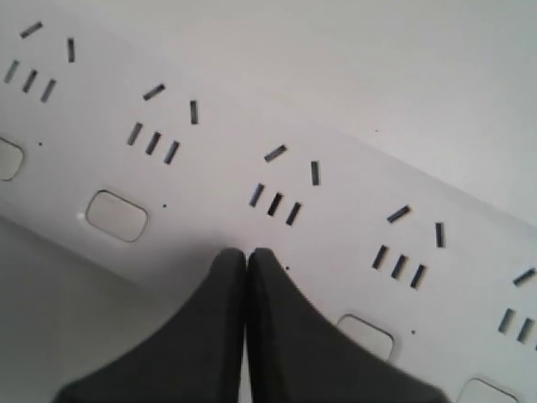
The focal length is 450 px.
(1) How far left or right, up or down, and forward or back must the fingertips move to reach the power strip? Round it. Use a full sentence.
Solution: The arm brings its fingertips to the power strip by translating the gripper 2 inches to the right, 0 inches up and 1 inch forward.
